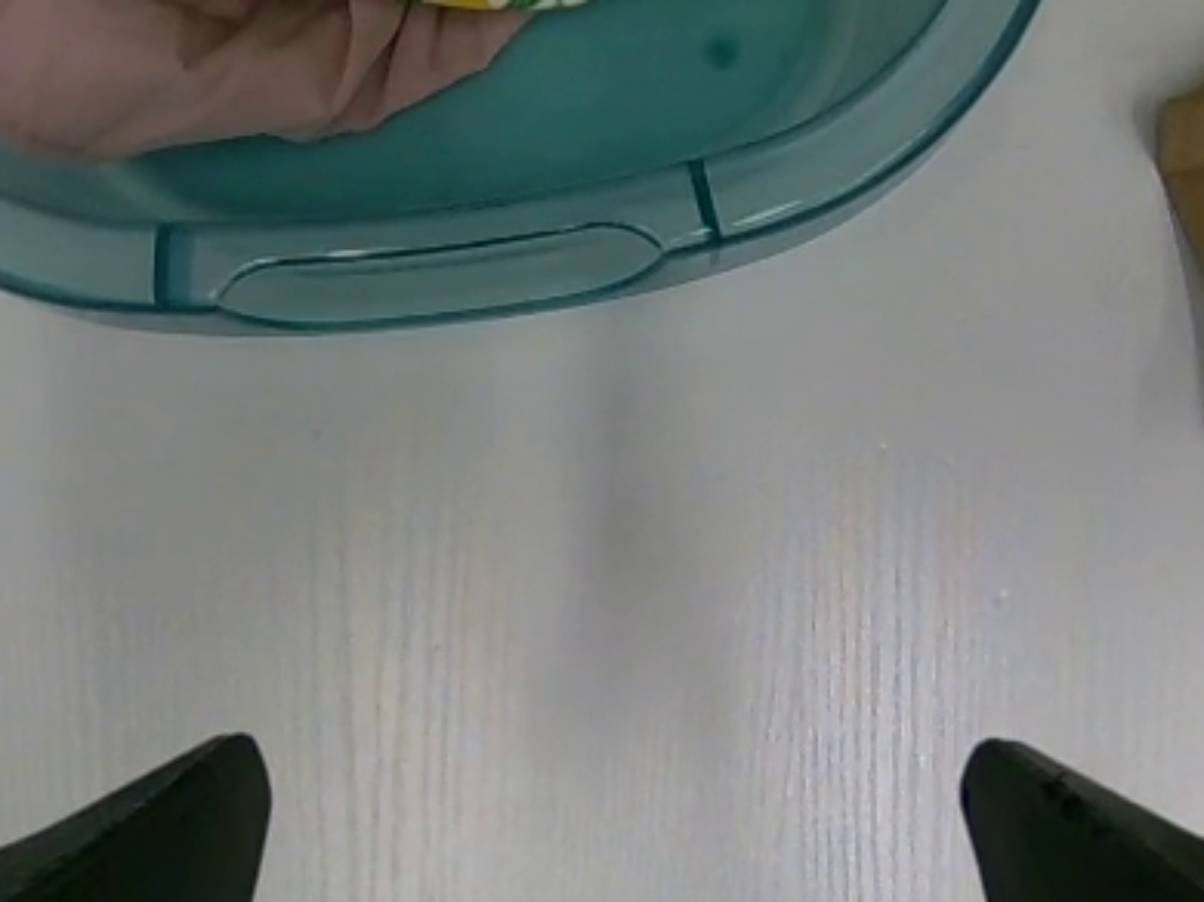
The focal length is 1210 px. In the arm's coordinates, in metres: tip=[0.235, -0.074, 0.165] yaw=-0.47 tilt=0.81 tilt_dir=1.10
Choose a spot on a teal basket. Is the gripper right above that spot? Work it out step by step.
Teal basket: pixel (418, 251)
Spot straight below the gripper: (627, 660)
Error right in the picture ~ -0.039 m
Error up in the picture ~ 0.082 m
Picture right, in the arm's axes = (cos(yaw), sin(yaw)) = (cos(-0.47), sin(-0.47)) = (0.892, -0.453)
Picture up, in the arm's axes = (-sin(yaw), cos(yaw)) = (0.453, 0.892)
Move = error right * picture right + error up * picture up = -0.039 * (0.892, -0.453) + 0.082 * (0.453, 0.892) = (0.002, 0.091) m
Goal = tip + move = (0.235, -0.074) + (0.002, 0.091) = (0.237, 0.017) m
Length of the move = sqrt(0.002**2 + 0.091**2) = 0.091 m
Lined up (within 0.02 m)? 0.091 >= 0.02, so no
